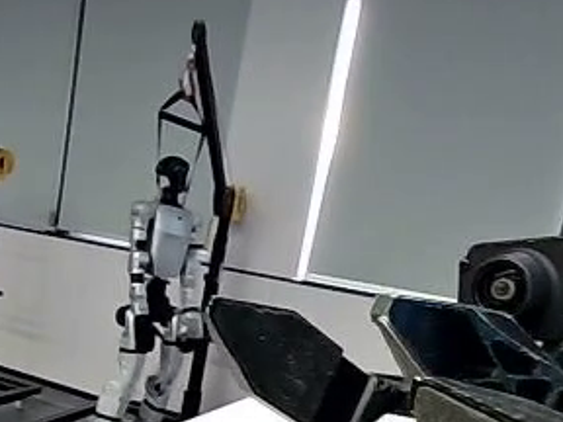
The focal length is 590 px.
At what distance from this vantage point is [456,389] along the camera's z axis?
8.6cm

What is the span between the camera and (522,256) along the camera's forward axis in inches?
8.41

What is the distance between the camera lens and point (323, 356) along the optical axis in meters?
0.194

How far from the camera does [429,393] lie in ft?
0.301

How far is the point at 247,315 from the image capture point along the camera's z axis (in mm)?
197

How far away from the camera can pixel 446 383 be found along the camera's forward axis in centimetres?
9.2
